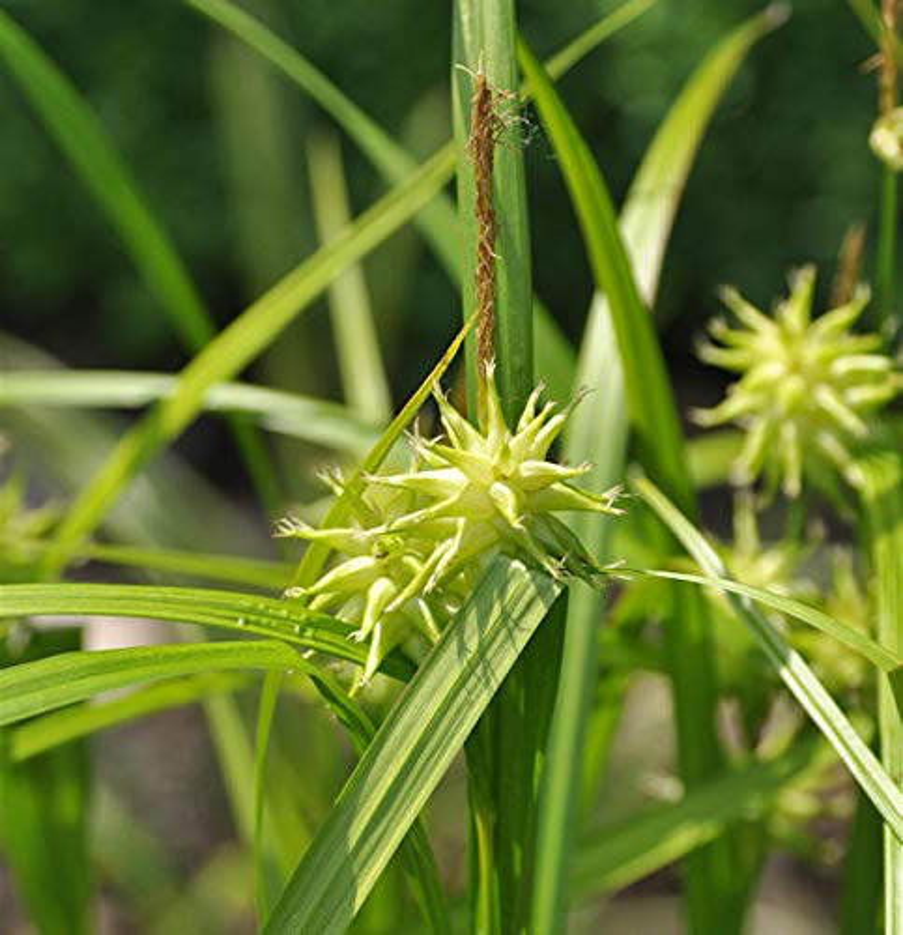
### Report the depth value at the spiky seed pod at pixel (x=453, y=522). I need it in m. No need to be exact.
Depth: 0.28 m.

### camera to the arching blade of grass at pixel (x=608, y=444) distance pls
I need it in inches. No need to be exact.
Somewhere near 15 in.

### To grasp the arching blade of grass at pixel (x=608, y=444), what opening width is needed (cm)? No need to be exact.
Around 1 cm across.

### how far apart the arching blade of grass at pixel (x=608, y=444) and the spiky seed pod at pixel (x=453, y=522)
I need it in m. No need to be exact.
Roughly 0.09 m in a straight line.

